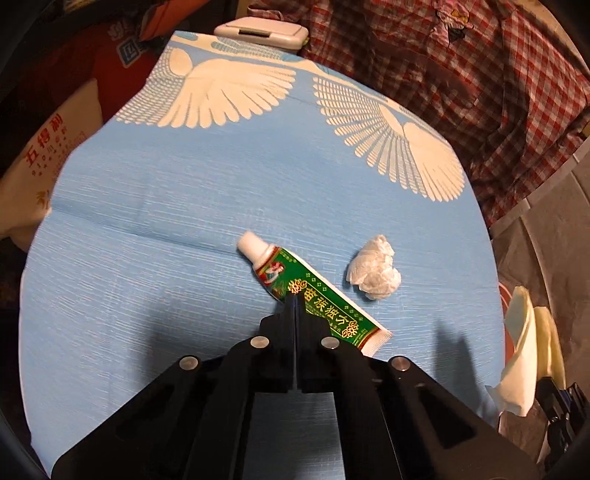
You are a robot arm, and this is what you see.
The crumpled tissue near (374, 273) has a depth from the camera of 13cm.
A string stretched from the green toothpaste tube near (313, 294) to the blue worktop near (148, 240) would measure 11cm.
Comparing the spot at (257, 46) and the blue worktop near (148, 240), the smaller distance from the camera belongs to the blue worktop near (148, 240).
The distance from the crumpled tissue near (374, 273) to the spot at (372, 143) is 17cm.
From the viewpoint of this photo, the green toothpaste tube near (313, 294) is 12cm away.
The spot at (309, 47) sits 44cm from the camera.
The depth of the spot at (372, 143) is 23cm.
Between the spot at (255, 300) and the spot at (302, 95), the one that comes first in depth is the spot at (255, 300).
